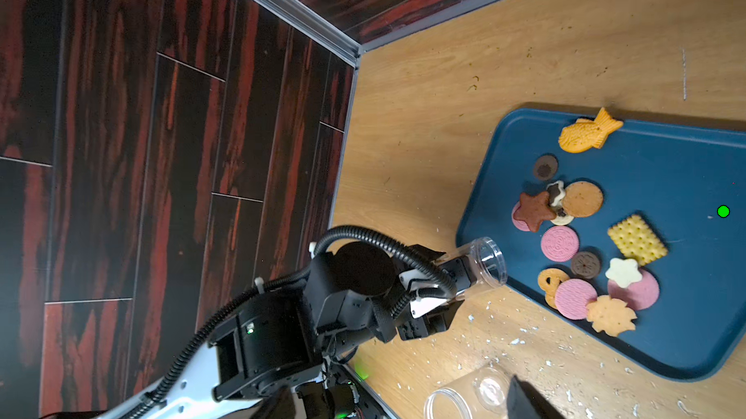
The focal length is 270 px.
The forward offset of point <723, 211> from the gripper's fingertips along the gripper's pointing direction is 17.8cm.
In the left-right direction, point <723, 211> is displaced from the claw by 29.9cm right.
